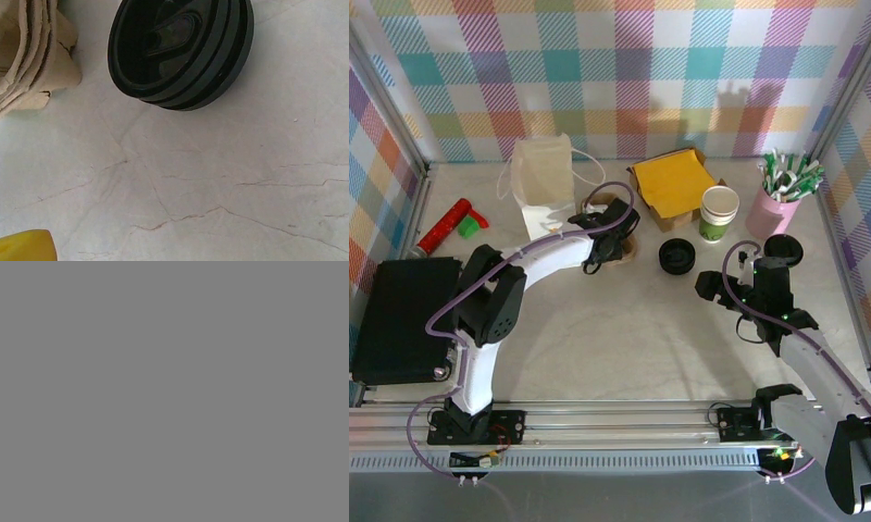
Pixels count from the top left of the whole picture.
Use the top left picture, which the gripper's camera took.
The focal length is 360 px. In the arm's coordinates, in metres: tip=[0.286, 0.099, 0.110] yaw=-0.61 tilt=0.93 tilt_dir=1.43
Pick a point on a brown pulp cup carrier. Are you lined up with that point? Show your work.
Brown pulp cup carrier: pixel (16, 30)
Spot straight below the gripper: (313, 242)
Gap right in the picture ≈ -0.205 m
Gap up in the picture ≈ 0.161 m
Picture right, in the arm's axes = (cos(yaw), sin(yaw)) = (cos(-0.61), sin(-0.61)) = (0.820, -0.573)
Picture up, in the arm's axes = (-sin(yaw), cos(yaw)) = (0.573, 0.820)
Move = gap right · picture right + gap up · picture up = -0.205 · (0.820, -0.573) + 0.161 · (0.573, 0.820) = (-0.076, 0.249) m
New position = tip + move = (0.286, 0.099) + (-0.076, 0.249) = (0.210, 0.348) m
Distance to move = √((-0.076)² + 0.249²) = 0.260 m
Lined up (within 0.02 m)? 0.260 ≥ 0.02, so no
